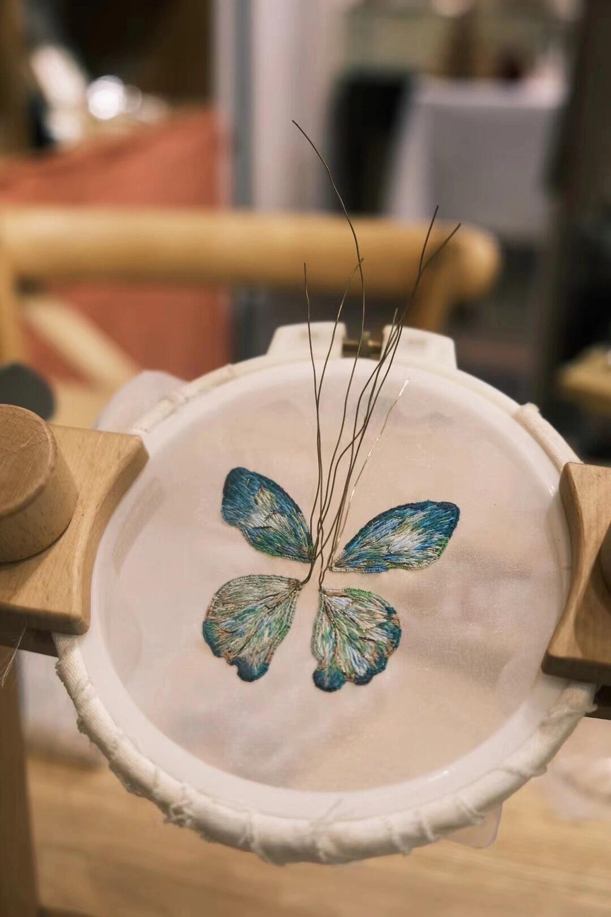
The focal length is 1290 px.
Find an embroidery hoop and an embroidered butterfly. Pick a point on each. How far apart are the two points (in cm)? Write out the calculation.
Embroidery hoop: at (304, 809), depth ≈ 45.0 cm
Embroidered butterfly: at (339, 611), depth ≈ 49.9 cm
Difference across the image ≈ 6.5 cm
Depth difference = 49.9 − 45.0 = 4.9 cm
Distance = √(difference across the image² + depth difference²) = √(6.5² + 4.9²) = 8.1 cm
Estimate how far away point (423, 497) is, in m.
0.517
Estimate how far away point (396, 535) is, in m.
0.512
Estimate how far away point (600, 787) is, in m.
0.650
